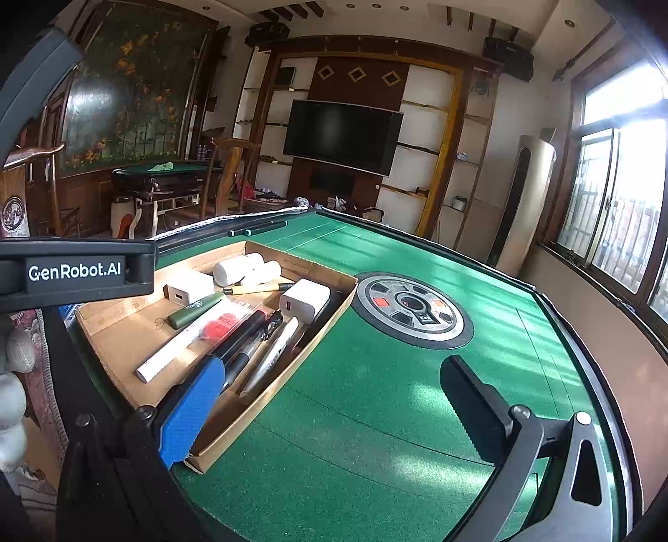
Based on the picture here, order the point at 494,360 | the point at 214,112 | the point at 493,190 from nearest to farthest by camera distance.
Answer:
the point at 494,360
the point at 493,190
the point at 214,112

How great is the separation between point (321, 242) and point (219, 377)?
1.708 ft

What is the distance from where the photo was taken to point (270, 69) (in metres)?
2.299

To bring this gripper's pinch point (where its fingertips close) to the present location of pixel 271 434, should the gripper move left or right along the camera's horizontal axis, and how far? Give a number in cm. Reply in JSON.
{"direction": "left", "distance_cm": 4.9}

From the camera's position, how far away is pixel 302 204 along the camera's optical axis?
8.767ft

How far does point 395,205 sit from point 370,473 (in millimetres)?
2610

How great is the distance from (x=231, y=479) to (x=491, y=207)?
254.2 centimetres

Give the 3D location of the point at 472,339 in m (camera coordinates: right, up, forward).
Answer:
(0.219, -0.092, 0.355)

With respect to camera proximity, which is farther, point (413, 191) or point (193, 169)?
point (413, 191)

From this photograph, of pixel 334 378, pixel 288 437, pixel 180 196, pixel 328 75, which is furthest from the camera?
pixel 328 75

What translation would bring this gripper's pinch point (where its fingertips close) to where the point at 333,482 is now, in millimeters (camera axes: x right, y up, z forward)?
(-1, -107, 12)

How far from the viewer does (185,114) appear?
2.422 meters

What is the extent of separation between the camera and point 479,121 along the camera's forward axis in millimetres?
1783

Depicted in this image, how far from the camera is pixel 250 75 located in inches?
91.84

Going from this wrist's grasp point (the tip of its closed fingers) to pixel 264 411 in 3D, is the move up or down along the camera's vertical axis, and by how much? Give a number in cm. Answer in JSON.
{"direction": "down", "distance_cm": 7.1}

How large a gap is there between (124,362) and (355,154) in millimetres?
2614

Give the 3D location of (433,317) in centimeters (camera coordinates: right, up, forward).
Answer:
(16.1, -5.9, 38.6)

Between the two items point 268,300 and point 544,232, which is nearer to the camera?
point 268,300

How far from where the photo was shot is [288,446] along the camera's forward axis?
16.3cm

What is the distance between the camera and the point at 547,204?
5.227 ft

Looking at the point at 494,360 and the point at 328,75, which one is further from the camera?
the point at 328,75

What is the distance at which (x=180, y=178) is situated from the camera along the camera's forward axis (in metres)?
1.498

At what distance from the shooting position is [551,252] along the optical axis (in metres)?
1.494

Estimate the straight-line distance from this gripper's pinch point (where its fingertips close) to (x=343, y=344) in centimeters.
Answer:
16.5

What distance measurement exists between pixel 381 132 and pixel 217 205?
170.4 centimetres

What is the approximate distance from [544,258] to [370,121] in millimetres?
2037

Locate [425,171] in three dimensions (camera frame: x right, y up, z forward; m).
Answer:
(0.912, 1.077, 2.258)
